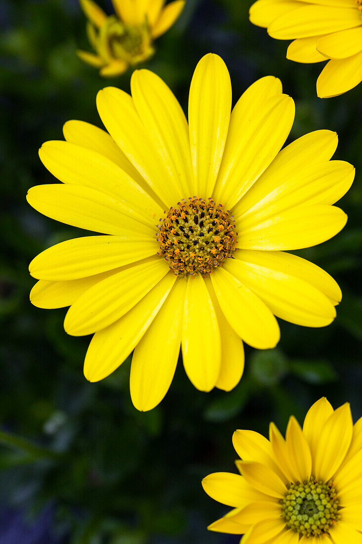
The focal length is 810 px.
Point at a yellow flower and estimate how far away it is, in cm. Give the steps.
Pixel: (188, 228)
Edge pixels: (93, 381), (277, 81)
Apparent size = √((277 - 93)² + (381 - 81)²) = 352 px
True size ≈ 6.3 cm
Depth = focal length × true size / apparent size = 810 × 6.3 / 352 = 14.5 cm
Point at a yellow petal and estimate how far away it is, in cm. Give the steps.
Pixel: (208, 120)
Edge pixels: (204, 197), (212, 54)
Apparent size = √((212 - 204)² + (197 - 54)²) = 143 px
True size ≈ 2.5 cm
Depth = focal length × true size / apparent size = 810 × 2.5 / 143 = 14.2 cm
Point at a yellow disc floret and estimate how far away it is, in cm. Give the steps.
Pixel: (196, 237)
Edge pixels: (165, 258), (230, 213)
Apparent size = √((230 - 165)² + (258 - 213)²) = 79 px
True size ≈ 1.5 cm
Depth = focal length × true size / apparent size = 810 × 1.5 / 79 = 15.4 cm
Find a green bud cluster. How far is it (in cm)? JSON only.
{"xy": [310, 507], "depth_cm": 13.8}
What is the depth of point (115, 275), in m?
0.14
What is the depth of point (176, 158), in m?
0.15
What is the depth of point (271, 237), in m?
0.14
